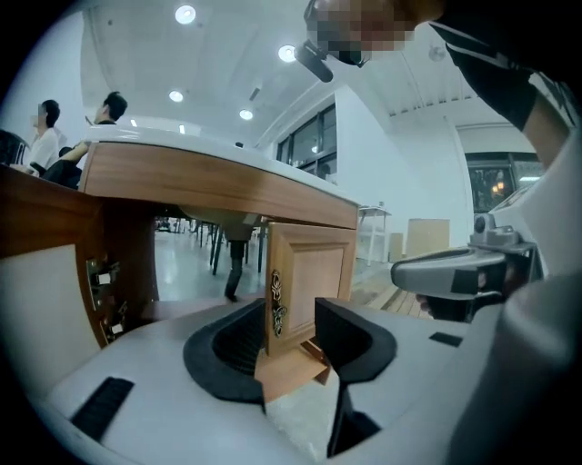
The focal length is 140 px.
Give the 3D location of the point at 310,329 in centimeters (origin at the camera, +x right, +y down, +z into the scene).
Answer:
(4.5, 24.8, 29.1)

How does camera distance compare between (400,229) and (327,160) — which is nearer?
(400,229)

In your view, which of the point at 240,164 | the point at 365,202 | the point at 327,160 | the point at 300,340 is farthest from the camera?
the point at 327,160

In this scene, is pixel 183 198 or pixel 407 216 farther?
pixel 407 216

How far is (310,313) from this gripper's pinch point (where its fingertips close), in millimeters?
238

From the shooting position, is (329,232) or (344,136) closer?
(329,232)

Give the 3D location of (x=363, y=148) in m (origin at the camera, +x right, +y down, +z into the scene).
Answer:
(1.467, -1.670, 2.412)

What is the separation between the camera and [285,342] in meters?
0.25

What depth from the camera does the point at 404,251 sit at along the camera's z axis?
1.78 m

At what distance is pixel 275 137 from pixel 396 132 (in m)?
5.31

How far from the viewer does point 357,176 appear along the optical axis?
252.1 cm

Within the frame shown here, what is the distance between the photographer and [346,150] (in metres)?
2.73

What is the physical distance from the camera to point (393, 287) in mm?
1118

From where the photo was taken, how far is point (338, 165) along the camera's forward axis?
2915mm

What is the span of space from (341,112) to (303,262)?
13.922 feet

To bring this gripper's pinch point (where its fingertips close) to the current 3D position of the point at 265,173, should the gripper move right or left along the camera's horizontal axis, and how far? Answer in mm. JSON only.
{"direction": "left", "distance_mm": 51}

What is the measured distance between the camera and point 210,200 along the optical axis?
6.55 inches

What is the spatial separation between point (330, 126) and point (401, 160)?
2786 mm

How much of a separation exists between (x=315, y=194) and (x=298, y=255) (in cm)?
13.1

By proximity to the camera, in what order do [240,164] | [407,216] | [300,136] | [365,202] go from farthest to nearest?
[300,136] > [365,202] > [407,216] > [240,164]

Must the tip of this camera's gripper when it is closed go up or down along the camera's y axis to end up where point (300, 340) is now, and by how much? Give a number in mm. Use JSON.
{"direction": "down", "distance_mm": 212}

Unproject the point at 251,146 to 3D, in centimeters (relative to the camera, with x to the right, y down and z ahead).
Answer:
(-216.8, -437.9, 647.6)

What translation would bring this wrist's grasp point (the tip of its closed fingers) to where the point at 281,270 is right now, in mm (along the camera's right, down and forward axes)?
(-27, 19, 124)

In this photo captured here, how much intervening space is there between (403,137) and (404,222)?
1533 mm

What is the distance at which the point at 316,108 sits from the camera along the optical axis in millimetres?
3734

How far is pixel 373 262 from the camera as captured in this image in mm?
1939

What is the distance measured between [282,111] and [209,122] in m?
3.28
